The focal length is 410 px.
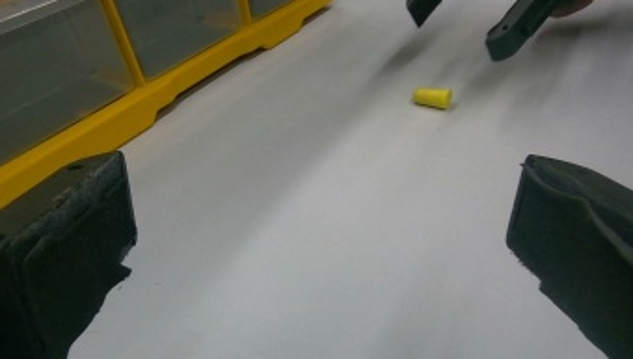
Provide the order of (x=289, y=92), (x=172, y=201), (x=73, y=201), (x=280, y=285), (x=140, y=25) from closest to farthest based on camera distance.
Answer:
(x=73, y=201) < (x=280, y=285) < (x=172, y=201) < (x=140, y=25) < (x=289, y=92)

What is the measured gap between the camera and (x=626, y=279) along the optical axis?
62 mm

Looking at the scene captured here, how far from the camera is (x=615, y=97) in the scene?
269 mm

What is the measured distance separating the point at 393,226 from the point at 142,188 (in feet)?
0.490

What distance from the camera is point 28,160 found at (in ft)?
0.755

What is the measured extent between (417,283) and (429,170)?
0.077m

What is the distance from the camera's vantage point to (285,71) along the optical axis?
13.47 inches

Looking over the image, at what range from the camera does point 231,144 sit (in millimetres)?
267

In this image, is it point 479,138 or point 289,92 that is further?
point 289,92

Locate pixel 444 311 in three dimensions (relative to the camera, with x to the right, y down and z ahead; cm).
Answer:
(5.1, 5.3, 16.4)

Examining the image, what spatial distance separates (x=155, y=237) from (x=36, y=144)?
0.349 ft

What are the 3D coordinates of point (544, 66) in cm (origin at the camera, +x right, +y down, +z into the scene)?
(16.8, -8.4, 30.8)

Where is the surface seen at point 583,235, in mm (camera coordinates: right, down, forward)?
(44, 9, 69)

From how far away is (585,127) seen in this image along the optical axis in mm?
248

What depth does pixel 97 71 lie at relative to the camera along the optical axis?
0.258 meters

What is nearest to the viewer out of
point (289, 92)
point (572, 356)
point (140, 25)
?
point (572, 356)

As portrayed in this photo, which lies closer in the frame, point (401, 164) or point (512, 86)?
point (401, 164)

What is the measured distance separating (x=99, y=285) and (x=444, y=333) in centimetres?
12.7

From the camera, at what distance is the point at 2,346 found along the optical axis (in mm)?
61

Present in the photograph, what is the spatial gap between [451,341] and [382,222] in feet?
0.216

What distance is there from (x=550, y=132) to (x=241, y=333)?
21.0 centimetres

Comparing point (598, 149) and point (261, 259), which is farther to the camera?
point (598, 149)

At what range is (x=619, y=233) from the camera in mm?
64
